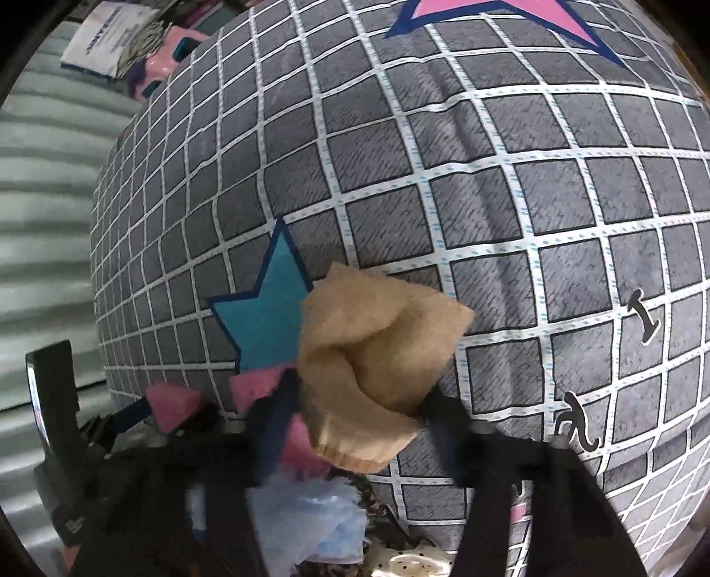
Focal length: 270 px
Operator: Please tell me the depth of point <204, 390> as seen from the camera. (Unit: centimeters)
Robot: About 18.7 cm.
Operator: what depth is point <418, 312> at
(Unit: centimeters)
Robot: About 8.7 cm from the camera.
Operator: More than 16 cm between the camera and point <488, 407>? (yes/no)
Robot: No
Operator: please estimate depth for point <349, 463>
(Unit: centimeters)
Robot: Roughly 8.4 cm from the viewpoint.
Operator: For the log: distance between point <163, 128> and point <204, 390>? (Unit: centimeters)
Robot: My estimate is 26.9 cm.
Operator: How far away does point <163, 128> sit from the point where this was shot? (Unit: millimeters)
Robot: The camera is 191 mm from point <163, 128>.
